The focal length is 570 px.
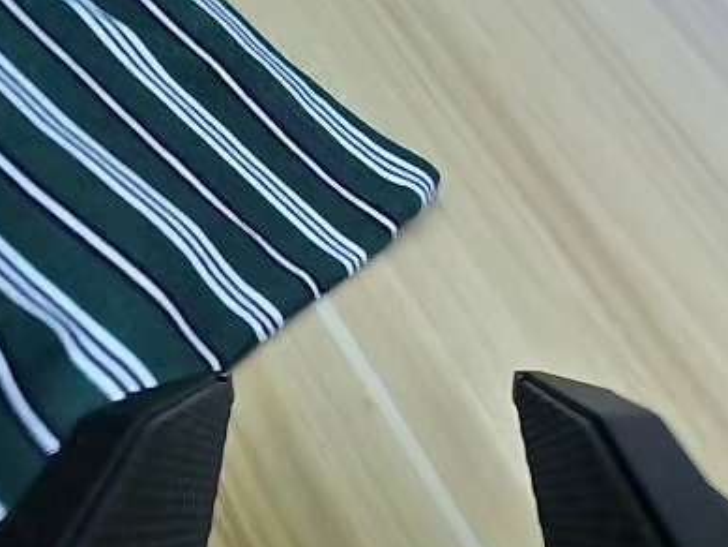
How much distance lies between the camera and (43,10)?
0.611 ft

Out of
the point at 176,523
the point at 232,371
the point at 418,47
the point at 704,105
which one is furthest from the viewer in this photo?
the point at 704,105

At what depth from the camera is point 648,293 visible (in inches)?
8.39

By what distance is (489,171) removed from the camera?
0.219m

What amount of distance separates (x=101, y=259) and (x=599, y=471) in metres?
0.128

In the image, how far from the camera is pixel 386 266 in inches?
6.96

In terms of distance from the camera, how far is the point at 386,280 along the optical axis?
17.4 cm

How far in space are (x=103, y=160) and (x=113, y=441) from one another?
0.388ft

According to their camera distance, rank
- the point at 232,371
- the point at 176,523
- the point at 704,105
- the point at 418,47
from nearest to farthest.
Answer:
the point at 176,523 < the point at 232,371 < the point at 418,47 < the point at 704,105

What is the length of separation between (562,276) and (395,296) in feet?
0.223

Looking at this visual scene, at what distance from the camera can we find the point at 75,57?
7.15 inches

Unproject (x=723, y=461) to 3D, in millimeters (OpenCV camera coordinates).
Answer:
(119, 62, 180)

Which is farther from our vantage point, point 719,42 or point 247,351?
point 719,42

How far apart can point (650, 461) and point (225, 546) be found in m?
0.093

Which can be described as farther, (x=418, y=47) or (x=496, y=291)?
(x=418, y=47)

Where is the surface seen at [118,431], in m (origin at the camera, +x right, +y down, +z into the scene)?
(-0.030, 0.019, 0.069)

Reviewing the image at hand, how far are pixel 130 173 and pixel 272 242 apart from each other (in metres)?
0.043

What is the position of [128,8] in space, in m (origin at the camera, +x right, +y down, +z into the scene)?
(-0.077, -0.086, 0.198)

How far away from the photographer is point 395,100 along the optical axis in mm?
221

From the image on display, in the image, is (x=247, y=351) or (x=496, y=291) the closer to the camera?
(x=247, y=351)

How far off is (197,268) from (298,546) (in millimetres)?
76

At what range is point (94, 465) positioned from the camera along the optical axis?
0.209 ft

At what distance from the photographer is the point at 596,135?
261 millimetres
